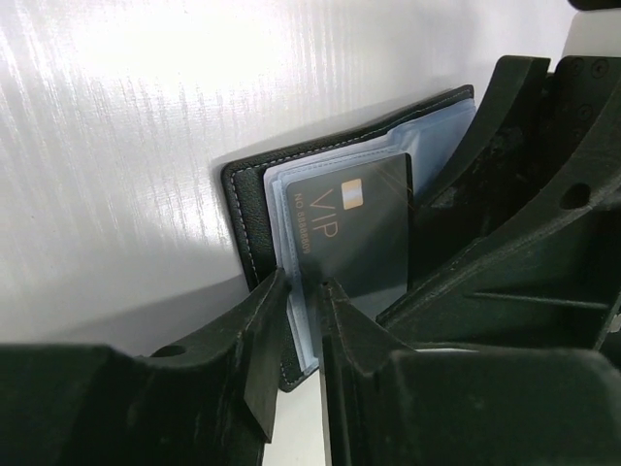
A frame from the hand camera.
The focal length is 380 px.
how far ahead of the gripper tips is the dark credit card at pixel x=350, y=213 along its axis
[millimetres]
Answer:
27 millimetres
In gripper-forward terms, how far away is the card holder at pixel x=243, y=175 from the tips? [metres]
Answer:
0.02 metres
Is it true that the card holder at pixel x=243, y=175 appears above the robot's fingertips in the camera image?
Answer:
Yes
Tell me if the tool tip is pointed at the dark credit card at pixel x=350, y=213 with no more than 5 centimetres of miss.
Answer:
Yes
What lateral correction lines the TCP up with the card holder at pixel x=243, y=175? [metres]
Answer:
Left by 0.02 metres
